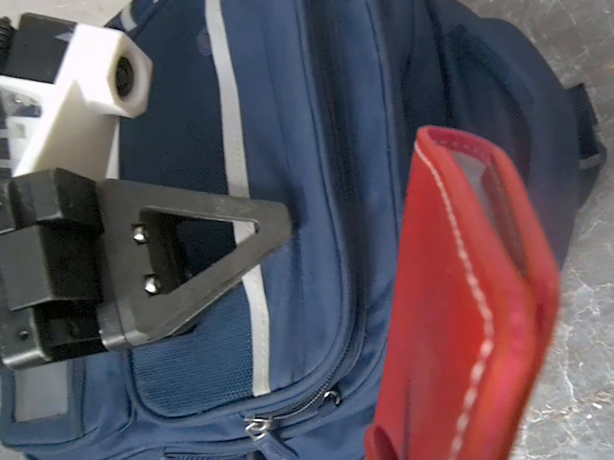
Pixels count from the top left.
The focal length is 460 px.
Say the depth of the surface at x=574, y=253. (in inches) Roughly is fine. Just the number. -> 10
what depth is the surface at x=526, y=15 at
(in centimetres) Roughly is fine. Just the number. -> 29
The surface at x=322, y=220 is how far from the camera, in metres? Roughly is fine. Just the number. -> 0.21
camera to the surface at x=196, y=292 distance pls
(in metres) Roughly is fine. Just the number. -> 0.21
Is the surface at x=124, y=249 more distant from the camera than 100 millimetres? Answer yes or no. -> yes
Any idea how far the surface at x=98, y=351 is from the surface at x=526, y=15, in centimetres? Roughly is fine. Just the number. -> 30
